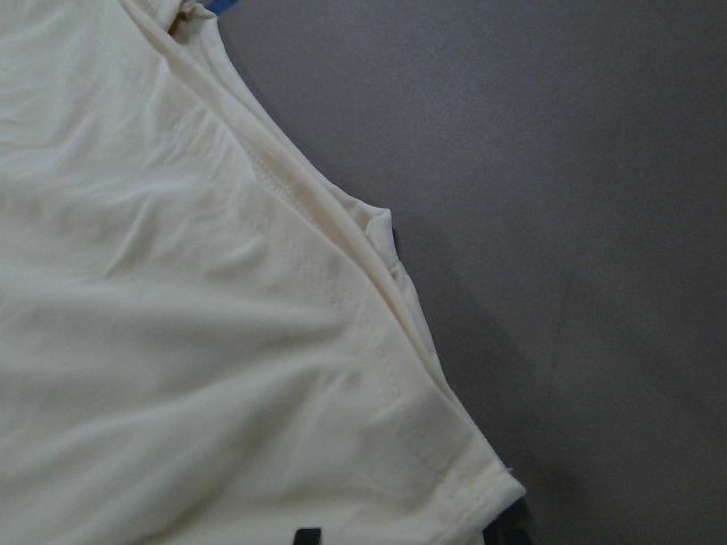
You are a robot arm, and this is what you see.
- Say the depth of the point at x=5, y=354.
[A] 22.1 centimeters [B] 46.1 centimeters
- [A] 22.1 centimeters
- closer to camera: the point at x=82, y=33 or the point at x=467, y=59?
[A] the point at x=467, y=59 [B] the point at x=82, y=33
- [A] the point at x=467, y=59
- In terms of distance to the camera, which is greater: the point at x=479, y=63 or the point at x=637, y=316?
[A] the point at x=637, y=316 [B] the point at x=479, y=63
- [B] the point at x=479, y=63
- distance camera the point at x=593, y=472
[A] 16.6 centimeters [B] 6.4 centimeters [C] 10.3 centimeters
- [A] 16.6 centimeters
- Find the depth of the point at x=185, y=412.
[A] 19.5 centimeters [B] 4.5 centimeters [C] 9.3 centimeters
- [A] 19.5 centimeters
